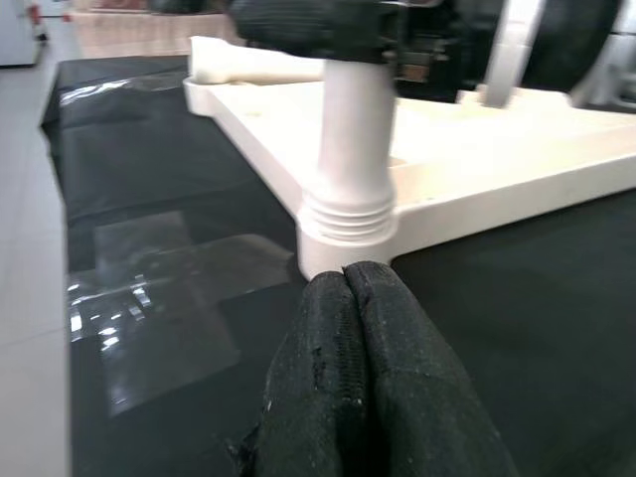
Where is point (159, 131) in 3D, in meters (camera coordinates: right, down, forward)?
(-0.165, -0.110, 0.411)

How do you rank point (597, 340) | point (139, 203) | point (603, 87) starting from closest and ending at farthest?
point (603, 87) → point (597, 340) → point (139, 203)

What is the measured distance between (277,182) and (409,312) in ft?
0.816

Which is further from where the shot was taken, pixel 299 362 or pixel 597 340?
pixel 597 340

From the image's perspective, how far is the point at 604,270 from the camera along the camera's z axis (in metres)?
0.269

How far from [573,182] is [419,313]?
0.306 m

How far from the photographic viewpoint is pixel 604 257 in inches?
11.05

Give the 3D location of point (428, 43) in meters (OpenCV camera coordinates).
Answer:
(0.041, -0.074, 0.153)

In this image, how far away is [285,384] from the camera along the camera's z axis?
2.49 inches

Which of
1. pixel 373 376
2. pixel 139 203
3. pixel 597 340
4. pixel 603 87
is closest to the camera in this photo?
pixel 373 376

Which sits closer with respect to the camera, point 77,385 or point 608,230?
point 77,385

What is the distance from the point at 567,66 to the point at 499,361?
0.138m

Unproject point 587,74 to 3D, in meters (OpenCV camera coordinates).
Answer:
(0.099, -0.062, 0.150)

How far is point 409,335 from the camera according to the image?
0.067 meters

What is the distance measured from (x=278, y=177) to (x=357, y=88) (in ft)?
0.456

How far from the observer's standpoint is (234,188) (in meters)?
0.327

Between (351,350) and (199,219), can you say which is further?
(199,219)

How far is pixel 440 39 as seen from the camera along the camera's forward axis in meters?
0.151

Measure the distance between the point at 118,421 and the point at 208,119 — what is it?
352 mm

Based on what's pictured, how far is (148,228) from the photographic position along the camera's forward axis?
0.279 meters

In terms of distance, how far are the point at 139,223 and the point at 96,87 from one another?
1.076 ft

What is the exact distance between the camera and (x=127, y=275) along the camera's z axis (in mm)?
239

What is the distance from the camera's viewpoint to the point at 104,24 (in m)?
1.206
